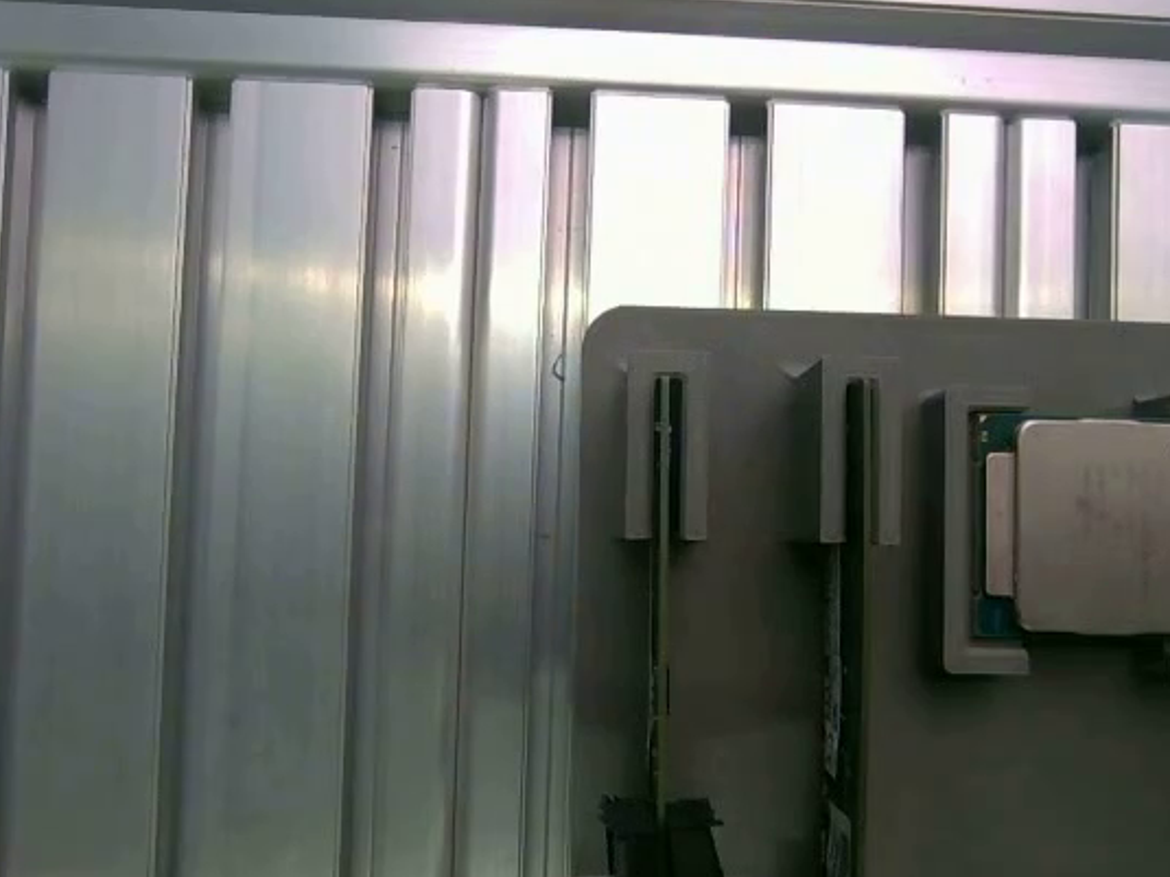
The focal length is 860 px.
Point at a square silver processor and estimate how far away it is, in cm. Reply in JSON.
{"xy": [1107, 499], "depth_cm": 17.0}
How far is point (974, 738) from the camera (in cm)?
18.1
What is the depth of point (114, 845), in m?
0.18
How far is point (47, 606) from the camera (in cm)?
18.4
